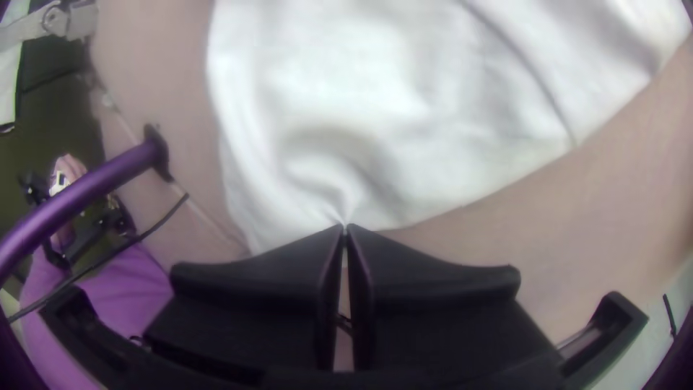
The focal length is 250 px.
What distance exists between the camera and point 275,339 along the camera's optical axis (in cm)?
3.2

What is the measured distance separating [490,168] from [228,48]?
160 millimetres

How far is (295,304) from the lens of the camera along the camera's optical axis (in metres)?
0.037

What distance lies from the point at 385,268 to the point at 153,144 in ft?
0.819

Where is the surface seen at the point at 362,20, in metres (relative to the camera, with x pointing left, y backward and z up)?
(-0.008, -0.106, 0.071)

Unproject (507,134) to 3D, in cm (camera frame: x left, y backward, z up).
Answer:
(-7.4, -9.7, 1.4)

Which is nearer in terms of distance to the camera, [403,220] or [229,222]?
[403,220]

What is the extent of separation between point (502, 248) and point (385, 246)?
0.096m

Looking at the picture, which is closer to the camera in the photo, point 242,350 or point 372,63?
point 242,350

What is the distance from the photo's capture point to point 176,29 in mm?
136

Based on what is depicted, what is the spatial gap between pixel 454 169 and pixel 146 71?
266 mm

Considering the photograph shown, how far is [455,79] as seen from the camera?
3.97 inches

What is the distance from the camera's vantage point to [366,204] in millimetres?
135

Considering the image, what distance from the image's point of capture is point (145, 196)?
27.3 cm

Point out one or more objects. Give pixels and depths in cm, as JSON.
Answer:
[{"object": "sleeve", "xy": [347, 94], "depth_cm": 11.9}]

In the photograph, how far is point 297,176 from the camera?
0.458 feet

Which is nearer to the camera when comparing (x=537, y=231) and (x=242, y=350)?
(x=242, y=350)

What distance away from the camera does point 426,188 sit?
120 mm
